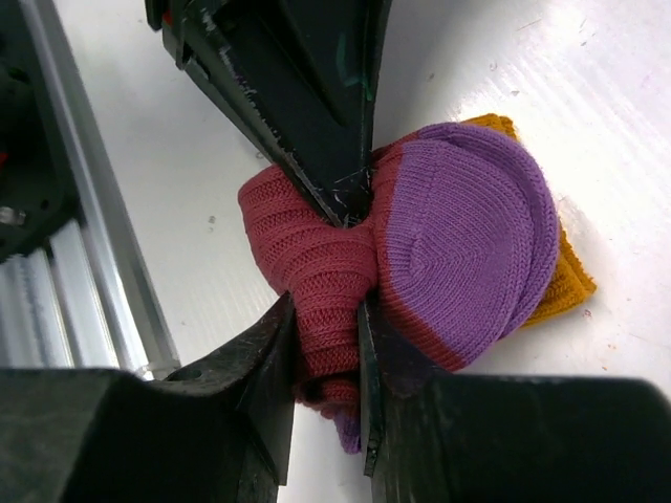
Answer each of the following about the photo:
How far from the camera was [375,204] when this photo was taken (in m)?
0.142

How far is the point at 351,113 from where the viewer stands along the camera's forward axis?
0.138 meters

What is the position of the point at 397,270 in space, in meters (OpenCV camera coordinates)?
(0.017, 0.007, 0.132)

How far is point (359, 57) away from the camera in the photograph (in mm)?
135

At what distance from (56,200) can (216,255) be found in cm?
11.1

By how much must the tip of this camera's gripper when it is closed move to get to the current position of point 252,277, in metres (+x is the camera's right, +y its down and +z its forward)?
(-0.036, -0.006, 0.036)

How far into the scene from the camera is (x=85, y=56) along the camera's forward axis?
0.263m

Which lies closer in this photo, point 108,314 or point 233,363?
point 233,363

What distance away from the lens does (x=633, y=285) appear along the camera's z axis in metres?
0.129

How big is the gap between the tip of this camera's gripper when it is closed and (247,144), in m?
0.094

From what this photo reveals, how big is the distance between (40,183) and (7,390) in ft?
0.840

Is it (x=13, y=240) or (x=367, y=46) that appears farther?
(x=13, y=240)

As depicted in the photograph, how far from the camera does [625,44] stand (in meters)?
0.142

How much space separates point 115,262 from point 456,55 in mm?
195

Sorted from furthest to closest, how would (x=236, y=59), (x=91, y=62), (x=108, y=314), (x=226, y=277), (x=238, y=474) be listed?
1. (x=91, y=62)
2. (x=108, y=314)
3. (x=226, y=277)
4. (x=236, y=59)
5. (x=238, y=474)

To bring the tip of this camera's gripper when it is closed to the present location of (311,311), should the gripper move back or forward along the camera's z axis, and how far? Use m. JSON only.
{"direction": "back", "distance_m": 0.023}

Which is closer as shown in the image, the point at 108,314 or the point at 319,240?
the point at 319,240

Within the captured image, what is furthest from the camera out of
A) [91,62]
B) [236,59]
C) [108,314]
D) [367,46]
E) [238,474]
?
[91,62]

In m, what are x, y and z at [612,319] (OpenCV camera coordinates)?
(0.085, 0.022, 0.130)

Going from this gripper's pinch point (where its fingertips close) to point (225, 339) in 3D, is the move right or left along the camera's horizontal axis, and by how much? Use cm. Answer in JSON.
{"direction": "left", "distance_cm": 4.8}

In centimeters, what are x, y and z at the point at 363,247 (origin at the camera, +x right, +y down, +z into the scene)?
(0.6, -0.1, 13.3)

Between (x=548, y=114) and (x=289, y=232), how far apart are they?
4.02 inches

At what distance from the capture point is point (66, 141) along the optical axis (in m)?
0.247

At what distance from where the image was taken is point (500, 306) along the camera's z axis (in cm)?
12.0

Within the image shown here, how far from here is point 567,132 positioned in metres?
0.144

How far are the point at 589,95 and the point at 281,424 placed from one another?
0.149 m

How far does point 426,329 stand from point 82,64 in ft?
0.909
